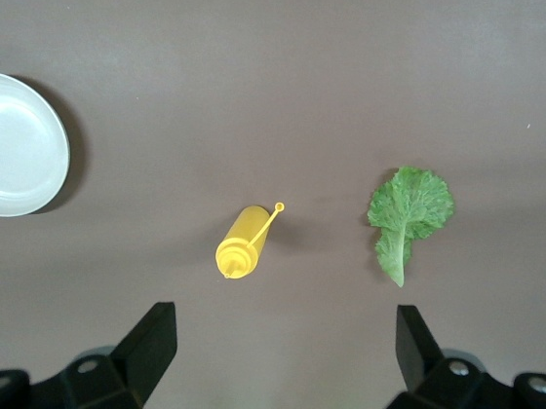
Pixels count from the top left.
Suppose the frame were flipped horizontally; would the green lettuce leaf at (412,204) then be leftward of the yellow squeeze bottle at (239,250)?
Answer: yes
Which way would a fan aimed from the green lettuce leaf at (412,204) at the yellow squeeze bottle at (239,250) push the air, left or right as seen by the camera?
Answer: left
